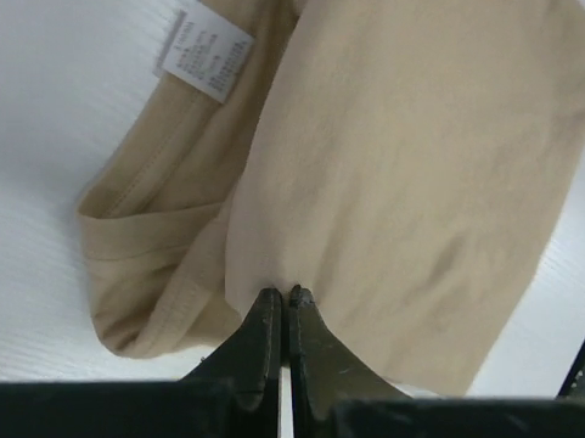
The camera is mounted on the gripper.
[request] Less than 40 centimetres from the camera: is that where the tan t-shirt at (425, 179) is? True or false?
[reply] True.
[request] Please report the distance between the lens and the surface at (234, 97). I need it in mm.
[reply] About 210 millimetres.
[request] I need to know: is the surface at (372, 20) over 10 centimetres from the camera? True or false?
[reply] True.
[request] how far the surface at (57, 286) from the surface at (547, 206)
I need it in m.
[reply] About 0.288 metres.
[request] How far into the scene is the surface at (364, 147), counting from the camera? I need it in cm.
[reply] About 21.5 centimetres.
